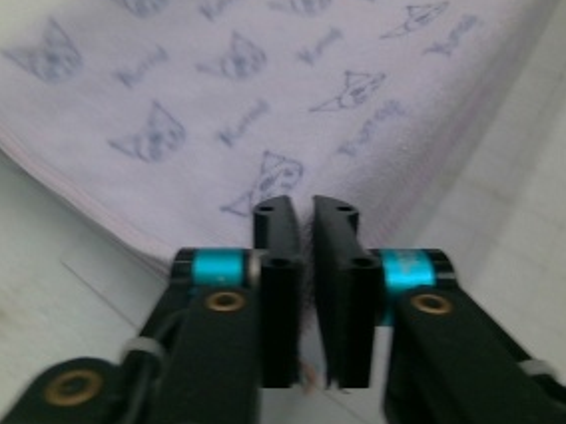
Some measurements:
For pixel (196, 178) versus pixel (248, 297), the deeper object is pixel (196, 178).
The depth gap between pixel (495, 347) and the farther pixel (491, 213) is 103 mm.
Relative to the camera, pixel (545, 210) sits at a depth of 166 mm.
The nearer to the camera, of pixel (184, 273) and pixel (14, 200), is pixel (184, 273).
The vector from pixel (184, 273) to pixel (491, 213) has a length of 128 mm.
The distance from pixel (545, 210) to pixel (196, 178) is 133 mm.
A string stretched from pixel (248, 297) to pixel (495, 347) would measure 37 mm.
